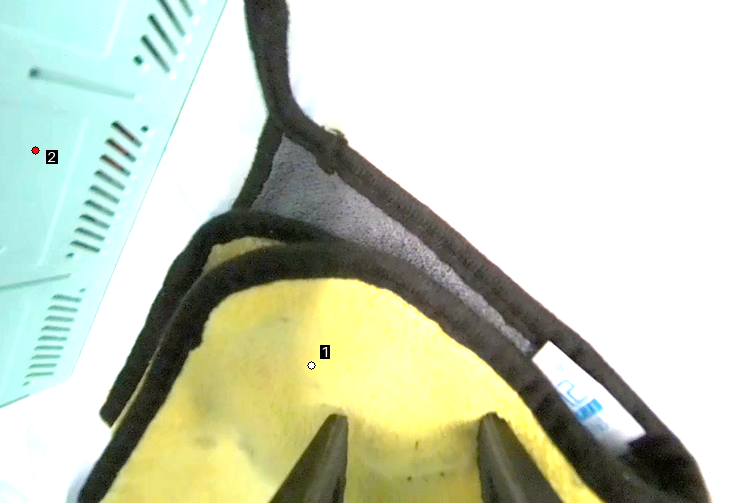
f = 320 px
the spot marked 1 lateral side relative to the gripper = left
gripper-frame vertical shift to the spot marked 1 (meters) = up: 0.011
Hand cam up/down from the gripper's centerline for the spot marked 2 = up
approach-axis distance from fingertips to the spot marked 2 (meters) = 0.028
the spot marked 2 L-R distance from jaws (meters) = left: 0.107
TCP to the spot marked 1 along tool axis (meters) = 0.006
